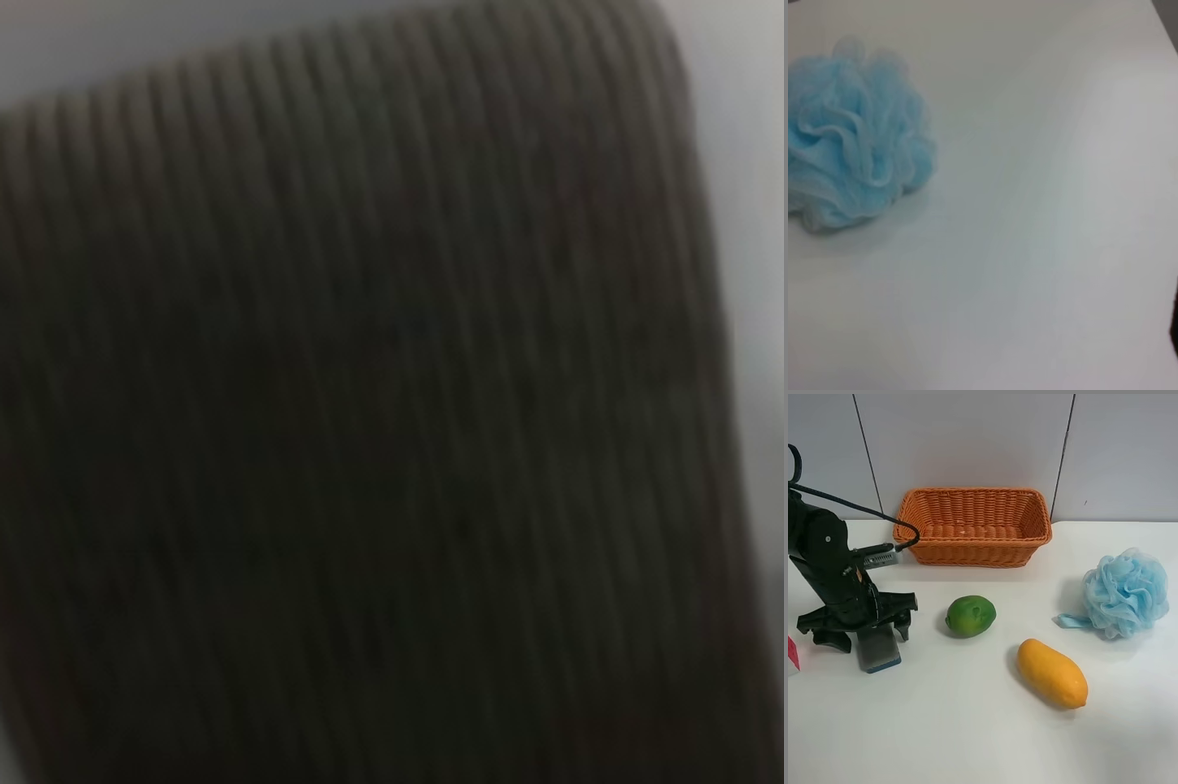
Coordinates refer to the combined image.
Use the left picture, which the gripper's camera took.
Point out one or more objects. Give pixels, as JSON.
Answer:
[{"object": "ribbed grey eraser", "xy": [321, 466]}]

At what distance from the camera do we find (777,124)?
0.487 feet

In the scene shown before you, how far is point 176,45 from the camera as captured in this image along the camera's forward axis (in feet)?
0.482

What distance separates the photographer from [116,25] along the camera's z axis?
0.484 ft

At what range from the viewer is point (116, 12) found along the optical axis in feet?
0.484

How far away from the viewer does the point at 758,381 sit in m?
0.147

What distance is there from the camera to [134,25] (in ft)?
0.484
